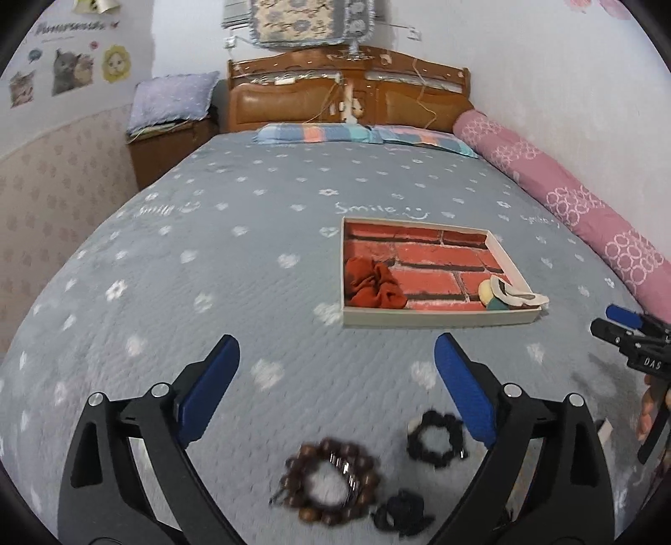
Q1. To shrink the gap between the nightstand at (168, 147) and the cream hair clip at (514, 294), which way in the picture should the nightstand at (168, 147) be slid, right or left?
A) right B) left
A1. A

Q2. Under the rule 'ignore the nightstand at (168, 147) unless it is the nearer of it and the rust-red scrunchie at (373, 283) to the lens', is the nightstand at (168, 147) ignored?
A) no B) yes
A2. B

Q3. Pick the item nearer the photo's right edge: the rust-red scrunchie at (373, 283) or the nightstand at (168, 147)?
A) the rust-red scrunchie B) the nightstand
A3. A

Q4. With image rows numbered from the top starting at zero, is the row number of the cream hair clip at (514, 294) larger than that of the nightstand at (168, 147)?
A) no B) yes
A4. B

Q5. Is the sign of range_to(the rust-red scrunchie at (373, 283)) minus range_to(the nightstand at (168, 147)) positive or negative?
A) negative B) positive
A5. A

